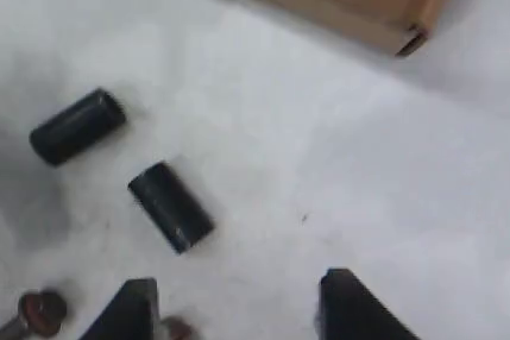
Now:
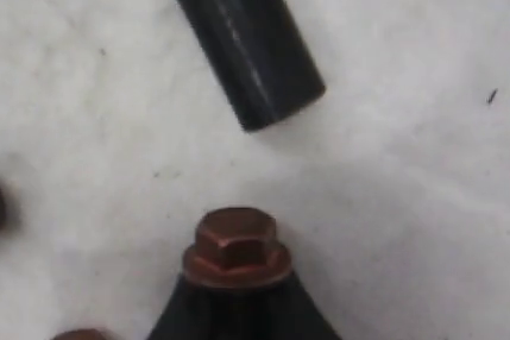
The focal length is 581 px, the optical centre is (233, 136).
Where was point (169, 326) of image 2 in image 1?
on the gripper
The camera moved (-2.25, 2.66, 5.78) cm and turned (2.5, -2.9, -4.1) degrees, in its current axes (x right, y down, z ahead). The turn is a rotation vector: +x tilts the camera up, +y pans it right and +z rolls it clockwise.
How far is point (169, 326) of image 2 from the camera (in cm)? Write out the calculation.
In image 1: it moves with the camera, so can't triangulate
Estimated depth ~ 9.2 cm
